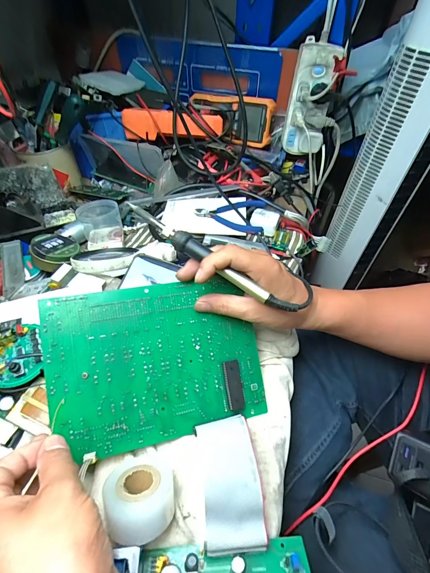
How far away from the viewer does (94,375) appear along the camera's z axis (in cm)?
29.4

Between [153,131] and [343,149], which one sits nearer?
[153,131]

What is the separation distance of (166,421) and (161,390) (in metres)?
0.03

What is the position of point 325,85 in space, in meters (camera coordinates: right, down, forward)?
(0.201, -0.365, 0.542)

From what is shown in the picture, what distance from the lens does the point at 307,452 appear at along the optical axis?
14.66 inches

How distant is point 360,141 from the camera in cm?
68.5

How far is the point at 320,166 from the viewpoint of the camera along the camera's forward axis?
0.67 metres

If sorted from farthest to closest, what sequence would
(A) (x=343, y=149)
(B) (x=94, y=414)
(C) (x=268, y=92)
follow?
(A) (x=343, y=149)
(C) (x=268, y=92)
(B) (x=94, y=414)

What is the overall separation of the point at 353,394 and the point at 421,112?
51.3 cm

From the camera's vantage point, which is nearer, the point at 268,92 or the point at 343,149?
the point at 268,92

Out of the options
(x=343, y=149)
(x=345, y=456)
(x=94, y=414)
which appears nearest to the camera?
(x=94, y=414)

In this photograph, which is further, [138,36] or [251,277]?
[138,36]

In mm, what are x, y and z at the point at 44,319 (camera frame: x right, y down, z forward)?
(-165, 32, 290)

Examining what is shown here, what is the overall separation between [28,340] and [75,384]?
89mm

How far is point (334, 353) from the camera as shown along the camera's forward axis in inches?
16.31

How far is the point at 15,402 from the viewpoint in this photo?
0.31m

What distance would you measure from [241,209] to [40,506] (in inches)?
17.97

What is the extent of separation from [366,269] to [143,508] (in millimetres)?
746

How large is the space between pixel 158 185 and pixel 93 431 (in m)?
0.41

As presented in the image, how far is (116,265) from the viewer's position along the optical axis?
399mm

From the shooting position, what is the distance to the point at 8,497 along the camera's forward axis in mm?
187

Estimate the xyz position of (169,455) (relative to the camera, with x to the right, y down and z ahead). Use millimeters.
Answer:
(-46, 173, 305)

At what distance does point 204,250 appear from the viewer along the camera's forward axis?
309mm
